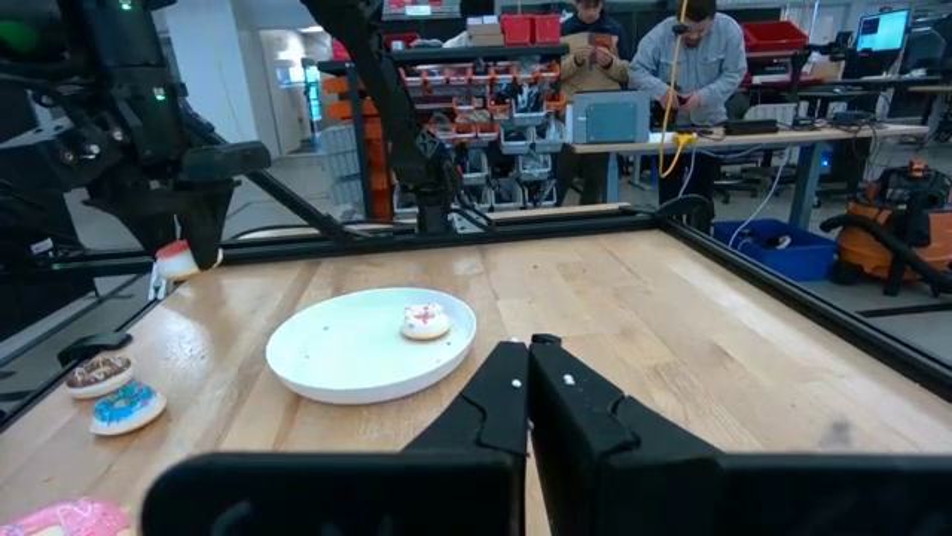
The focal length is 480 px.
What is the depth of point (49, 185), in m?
0.301
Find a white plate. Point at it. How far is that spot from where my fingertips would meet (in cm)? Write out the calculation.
Where the fingertips would meet: pixel (525, 351), depth ≈ 10.9 cm
White plate: pixel (345, 359), depth ≈ 45.2 cm
Ahead = object depth - fingertip depth = 45.2 - 10.9 = 34.3 cm
Right of the fingertips ≈ -13.5 cm
Down from the fingertips ≈ 6.6 cm
Distance = sqrt(ahead^2 + right^2 + down^2) = sqrt(34.3^2 + (-13.5)^2 + 6.6^2) = 37.4 cm
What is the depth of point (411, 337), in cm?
47.4
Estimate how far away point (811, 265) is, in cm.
239.9
